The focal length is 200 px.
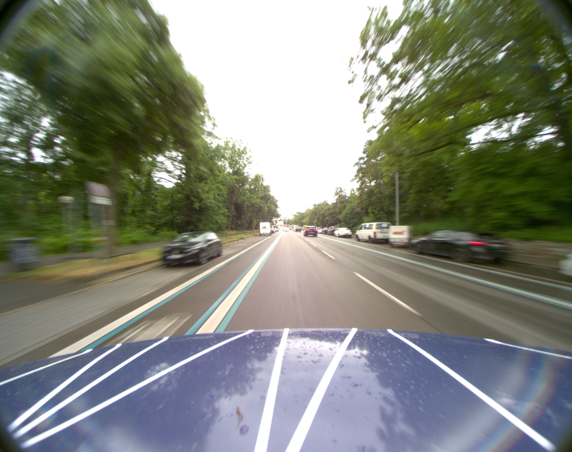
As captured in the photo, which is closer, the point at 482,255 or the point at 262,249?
the point at 482,255

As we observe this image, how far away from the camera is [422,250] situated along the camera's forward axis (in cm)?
1121

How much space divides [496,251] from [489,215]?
5327 millimetres

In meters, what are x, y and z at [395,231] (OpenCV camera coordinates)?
(7.96, 0.21, 14.83)

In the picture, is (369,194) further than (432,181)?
Yes

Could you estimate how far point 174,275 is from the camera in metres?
7.43

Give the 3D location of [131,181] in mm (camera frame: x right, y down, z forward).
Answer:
(-14196, -4202, 18275)

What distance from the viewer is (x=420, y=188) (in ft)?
61.1

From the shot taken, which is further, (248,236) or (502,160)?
(248,236)

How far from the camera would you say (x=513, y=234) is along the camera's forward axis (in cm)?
1046

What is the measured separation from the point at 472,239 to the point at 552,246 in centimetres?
408

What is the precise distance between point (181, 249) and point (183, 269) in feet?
3.14

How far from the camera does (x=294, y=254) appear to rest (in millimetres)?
12045

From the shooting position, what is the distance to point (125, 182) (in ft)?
97.9

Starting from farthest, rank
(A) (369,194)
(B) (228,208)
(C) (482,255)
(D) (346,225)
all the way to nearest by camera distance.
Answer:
(B) (228,208) → (D) (346,225) → (A) (369,194) → (C) (482,255)

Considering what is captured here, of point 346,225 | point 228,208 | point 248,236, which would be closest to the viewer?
point 248,236

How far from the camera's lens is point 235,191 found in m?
45.9

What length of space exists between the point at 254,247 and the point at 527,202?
1669 centimetres

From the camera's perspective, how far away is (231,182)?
42870mm

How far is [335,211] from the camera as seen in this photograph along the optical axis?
145ft

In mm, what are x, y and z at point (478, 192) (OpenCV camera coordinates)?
(10648, -1966, 11186)

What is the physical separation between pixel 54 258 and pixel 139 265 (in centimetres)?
542

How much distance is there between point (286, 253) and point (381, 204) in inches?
716
